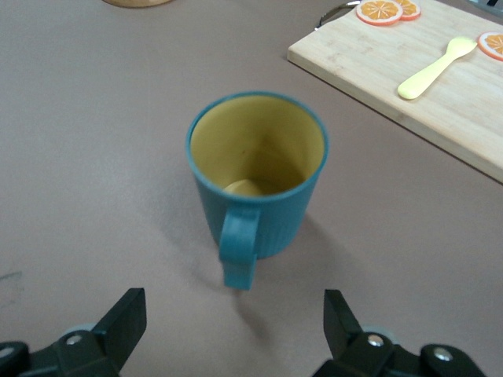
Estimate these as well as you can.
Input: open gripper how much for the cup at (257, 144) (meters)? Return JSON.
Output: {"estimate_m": 0.071}
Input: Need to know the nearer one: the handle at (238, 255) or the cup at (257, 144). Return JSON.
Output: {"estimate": "handle"}
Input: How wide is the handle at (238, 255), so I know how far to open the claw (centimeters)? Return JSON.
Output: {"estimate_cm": 1.8}
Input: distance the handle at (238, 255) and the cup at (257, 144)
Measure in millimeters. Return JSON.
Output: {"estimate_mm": 100}
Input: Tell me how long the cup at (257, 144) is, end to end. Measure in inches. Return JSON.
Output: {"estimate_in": 4.4}
